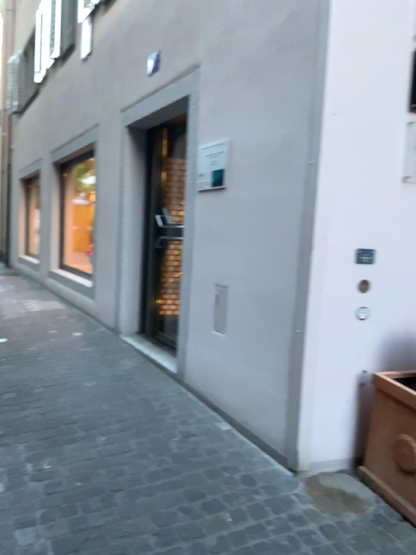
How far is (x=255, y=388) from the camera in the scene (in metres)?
2.67

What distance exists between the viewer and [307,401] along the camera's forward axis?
231 cm

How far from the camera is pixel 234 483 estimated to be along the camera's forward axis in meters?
2.24

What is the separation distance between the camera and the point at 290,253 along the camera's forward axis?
242 cm

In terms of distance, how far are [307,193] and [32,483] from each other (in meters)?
1.90

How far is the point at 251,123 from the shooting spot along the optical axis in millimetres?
2729

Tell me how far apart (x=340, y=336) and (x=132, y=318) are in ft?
9.25

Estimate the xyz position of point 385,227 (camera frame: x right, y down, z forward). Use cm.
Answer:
(91, -22, 236)

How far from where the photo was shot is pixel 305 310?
228cm

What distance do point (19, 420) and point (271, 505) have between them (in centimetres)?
156

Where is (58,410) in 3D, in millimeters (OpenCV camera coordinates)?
(-934, 869, 2924)

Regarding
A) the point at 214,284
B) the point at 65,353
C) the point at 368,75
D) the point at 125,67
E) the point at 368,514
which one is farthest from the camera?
the point at 125,67

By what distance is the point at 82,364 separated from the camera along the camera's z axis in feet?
12.5

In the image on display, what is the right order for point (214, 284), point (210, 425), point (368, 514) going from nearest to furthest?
point (368, 514)
point (210, 425)
point (214, 284)

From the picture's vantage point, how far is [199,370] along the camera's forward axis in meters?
3.27

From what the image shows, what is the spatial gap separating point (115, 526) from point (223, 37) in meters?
2.84

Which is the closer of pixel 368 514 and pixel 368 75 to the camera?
pixel 368 514

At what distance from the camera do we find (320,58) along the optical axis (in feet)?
7.26

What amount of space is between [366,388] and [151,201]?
2871 mm

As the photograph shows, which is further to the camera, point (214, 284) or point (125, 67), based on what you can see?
point (125, 67)

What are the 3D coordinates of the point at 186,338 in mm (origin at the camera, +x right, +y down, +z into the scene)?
(-152, 487, 3396)

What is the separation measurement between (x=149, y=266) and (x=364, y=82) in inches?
116

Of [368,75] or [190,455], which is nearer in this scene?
[368,75]
